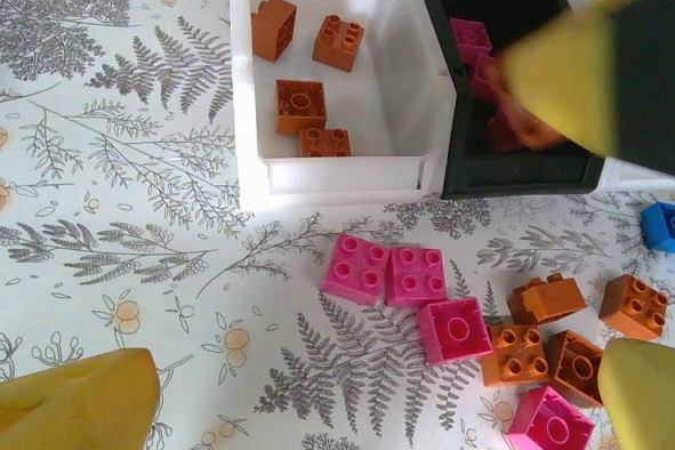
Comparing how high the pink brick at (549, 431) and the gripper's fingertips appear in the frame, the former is lower.
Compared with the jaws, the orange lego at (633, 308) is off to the right.
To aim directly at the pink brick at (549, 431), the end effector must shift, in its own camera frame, down.
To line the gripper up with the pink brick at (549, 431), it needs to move 9 cm to the right.
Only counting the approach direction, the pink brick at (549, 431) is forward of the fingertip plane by 9 cm.
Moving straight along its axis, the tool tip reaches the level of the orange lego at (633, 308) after 15 cm.
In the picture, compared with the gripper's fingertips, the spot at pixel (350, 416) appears lower.
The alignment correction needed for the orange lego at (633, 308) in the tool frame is 16 cm to the right and 11 cm down.
